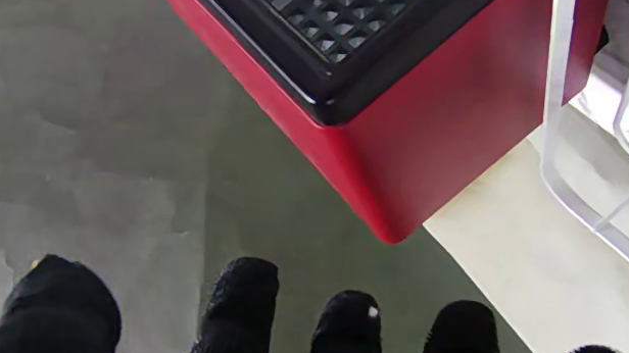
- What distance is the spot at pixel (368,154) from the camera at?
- About 0.273 m.
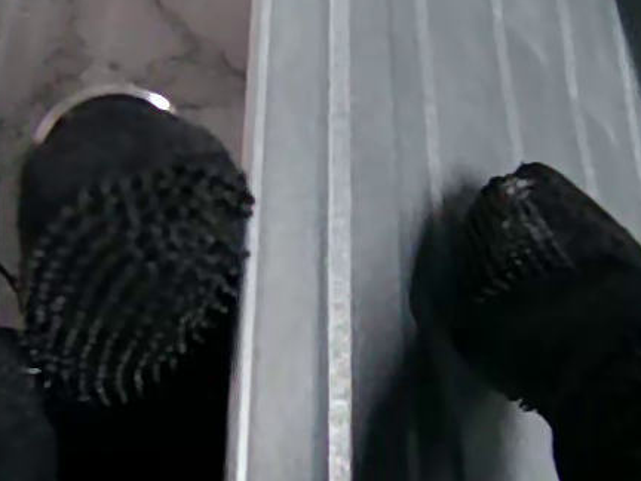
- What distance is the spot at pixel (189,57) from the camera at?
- About 0.194 m.
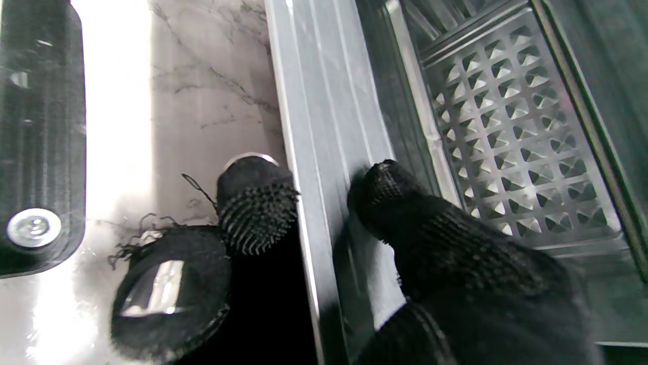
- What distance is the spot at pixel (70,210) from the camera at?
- About 0.085 m.
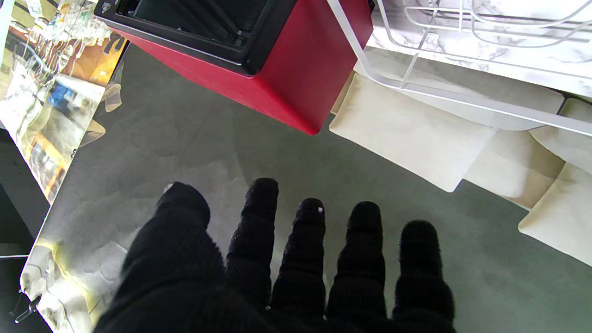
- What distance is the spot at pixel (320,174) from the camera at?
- About 0.613 m.
